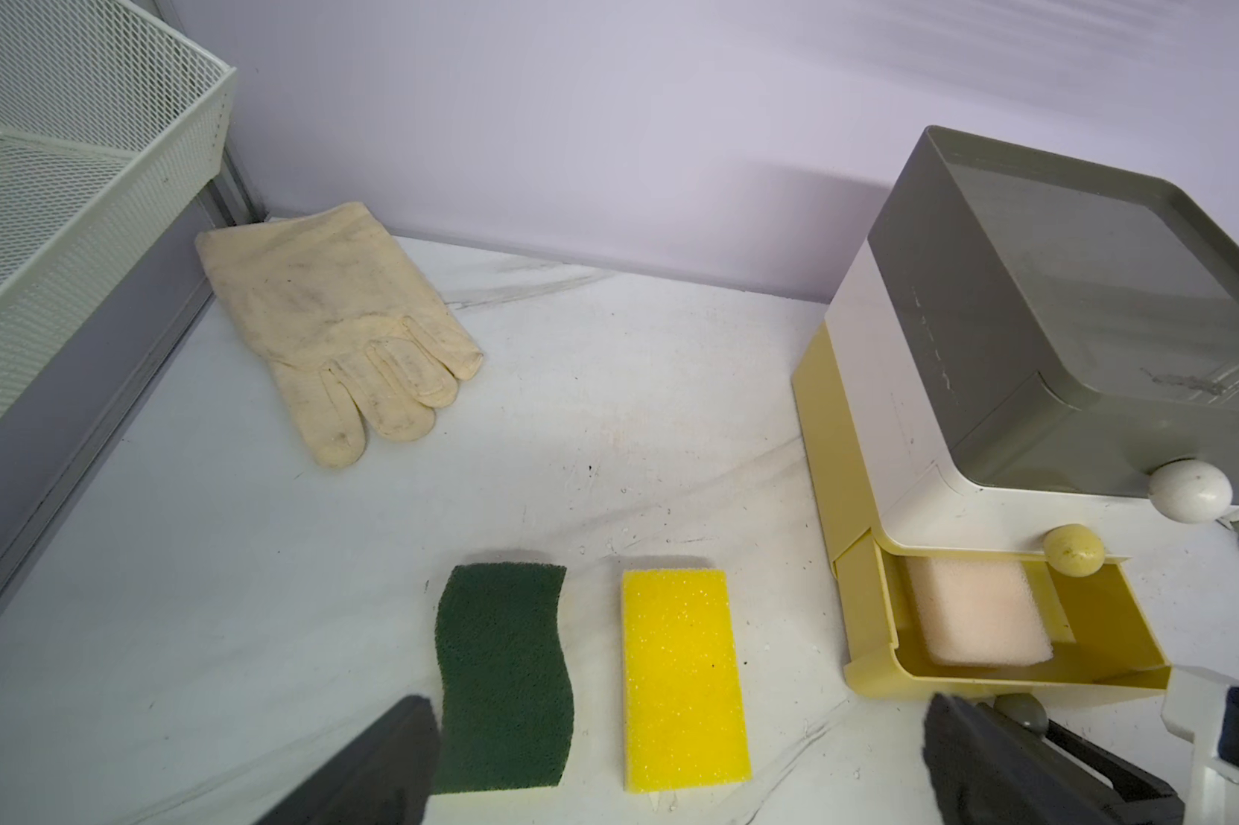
the yellow sponge located at (683, 680), width
(Unit: metres)
I'd estimate 0.070 m.
Distance of the yellow sponge located at (683, 680) from the lens, in metres?
The yellow sponge located at (683, 680) sits about 0.297 m away.
Can you measure the pink sponge located at (977, 611) to the yellow sponge located at (683, 680), in metres?
Best guess: 0.185 m.
What distance separates the pink sponge located at (977, 611) from the camera, in metres?
Looks like 0.311 m.
